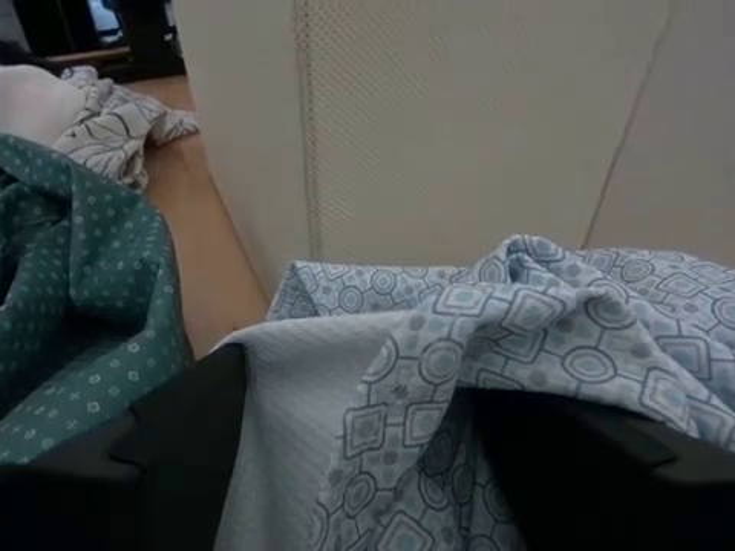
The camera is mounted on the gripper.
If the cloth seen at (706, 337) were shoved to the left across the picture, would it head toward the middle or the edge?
the middle
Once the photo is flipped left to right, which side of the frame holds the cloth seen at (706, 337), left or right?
left
